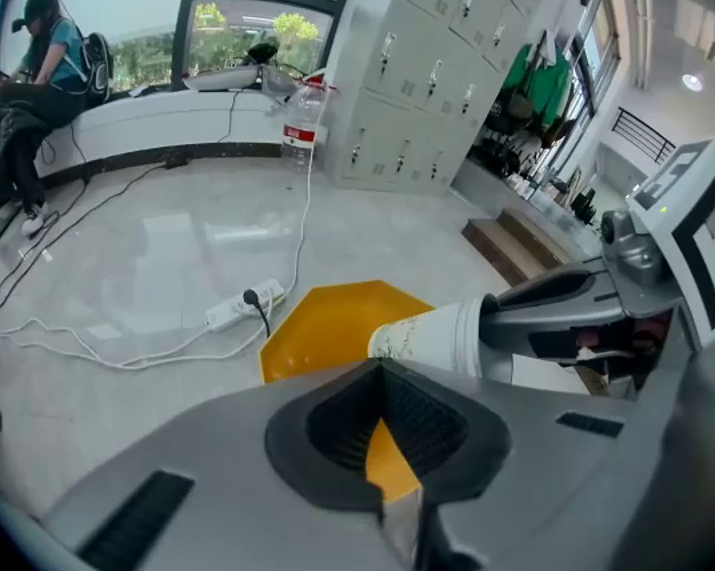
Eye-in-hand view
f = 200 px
whats closer to the camera the white power strip located at [239, 312] or the point at [542, 375] -> Pretty sure it's the white power strip located at [239, 312].
What's the camera's distance to the point at [440, 234]? -> Depth: 0.977 m.
Please compare the point at [354, 227] and the point at [495, 123] and say which is nearer to the camera. -> That would be the point at [354, 227].
Along the viewing direction, how far away is the point at [539, 120]? -> About 1.042 m from the camera.
